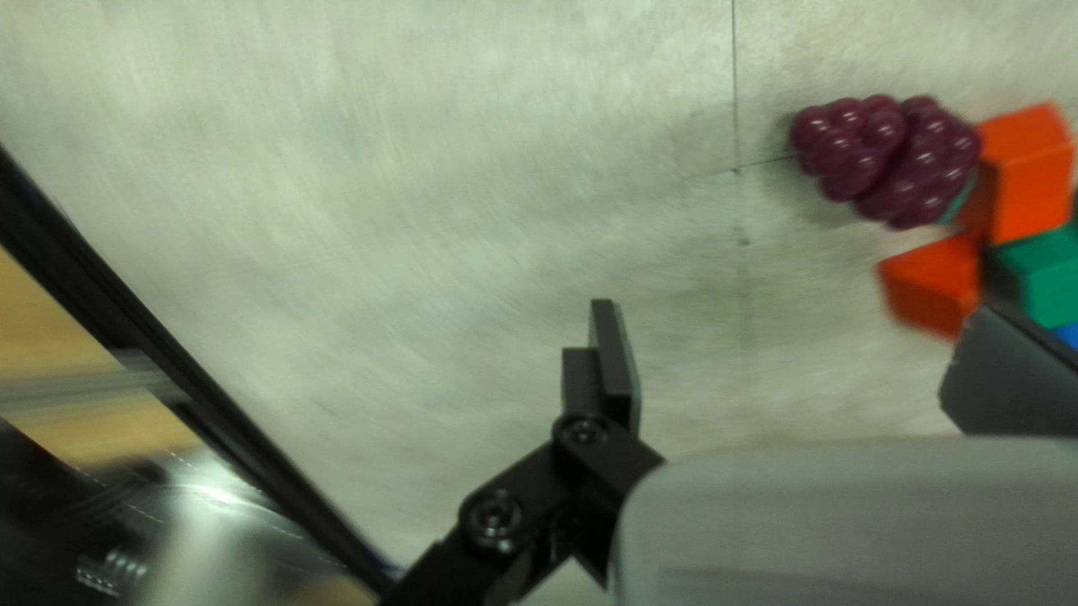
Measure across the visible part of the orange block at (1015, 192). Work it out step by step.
True size ≈ 5.1 cm
Opposite edges: (1012, 240), (1021, 110)
Size in pixels = √((1021 − 1012)² + (240 − 110)²) = 130 px
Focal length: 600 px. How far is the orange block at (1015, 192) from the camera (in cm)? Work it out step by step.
Depth = focal length × true size / size in pixels = 600 × 5.1 / 130 = 23.5 cm
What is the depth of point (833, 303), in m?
0.306
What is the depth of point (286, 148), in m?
0.256
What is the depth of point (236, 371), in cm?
34.9
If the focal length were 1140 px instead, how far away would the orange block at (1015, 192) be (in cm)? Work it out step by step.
Depth = focal length × true size / size in pixels = 1140 × 5.1 / 130 = 44.7 cm
